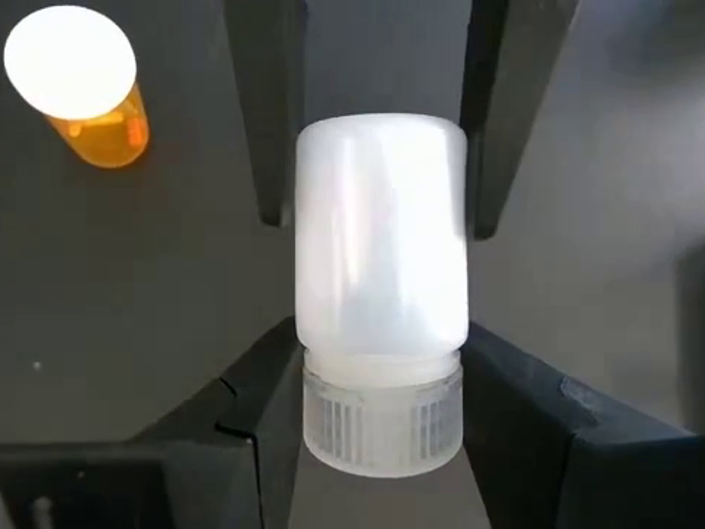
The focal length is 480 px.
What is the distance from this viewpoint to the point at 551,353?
0.279 m

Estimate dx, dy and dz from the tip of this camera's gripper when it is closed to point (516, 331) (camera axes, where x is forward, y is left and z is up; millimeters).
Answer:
(167, -85, -20)

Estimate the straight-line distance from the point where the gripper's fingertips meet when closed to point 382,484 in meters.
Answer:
0.162

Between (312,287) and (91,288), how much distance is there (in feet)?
0.590

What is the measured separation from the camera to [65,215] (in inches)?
9.02

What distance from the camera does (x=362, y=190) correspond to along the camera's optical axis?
8.5cm

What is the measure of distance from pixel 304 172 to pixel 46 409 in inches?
7.77

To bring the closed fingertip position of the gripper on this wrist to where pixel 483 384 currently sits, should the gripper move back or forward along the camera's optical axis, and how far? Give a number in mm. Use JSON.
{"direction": "back", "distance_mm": 25}

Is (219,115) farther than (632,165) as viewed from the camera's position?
No

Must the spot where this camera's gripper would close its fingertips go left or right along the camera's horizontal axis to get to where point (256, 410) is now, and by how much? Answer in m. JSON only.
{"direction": "left", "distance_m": 0.022}

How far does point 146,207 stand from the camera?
9.41 inches

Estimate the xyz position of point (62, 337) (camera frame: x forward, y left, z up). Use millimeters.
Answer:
(219, 135, -34)

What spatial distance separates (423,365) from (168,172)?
203 millimetres

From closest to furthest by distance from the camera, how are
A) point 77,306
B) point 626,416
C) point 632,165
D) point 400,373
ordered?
point 626,416 → point 400,373 → point 77,306 → point 632,165

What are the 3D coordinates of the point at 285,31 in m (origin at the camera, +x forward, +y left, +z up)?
(0.079, 0.011, 0.039)

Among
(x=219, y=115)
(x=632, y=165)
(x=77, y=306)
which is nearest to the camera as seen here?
(x=77, y=306)

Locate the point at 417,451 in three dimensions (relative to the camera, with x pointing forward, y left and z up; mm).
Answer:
(87, -12, -34)

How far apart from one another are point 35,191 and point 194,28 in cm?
12.1

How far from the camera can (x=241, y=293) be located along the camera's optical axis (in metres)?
0.243

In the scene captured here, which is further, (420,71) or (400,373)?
(420,71)

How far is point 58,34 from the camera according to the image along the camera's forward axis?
18.0 cm

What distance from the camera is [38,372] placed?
0.702ft

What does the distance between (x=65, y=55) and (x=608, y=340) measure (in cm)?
31.4

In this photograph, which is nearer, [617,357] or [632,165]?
[617,357]

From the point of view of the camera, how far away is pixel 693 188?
12.97 inches

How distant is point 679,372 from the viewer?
0.299 metres

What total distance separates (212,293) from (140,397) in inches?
2.32
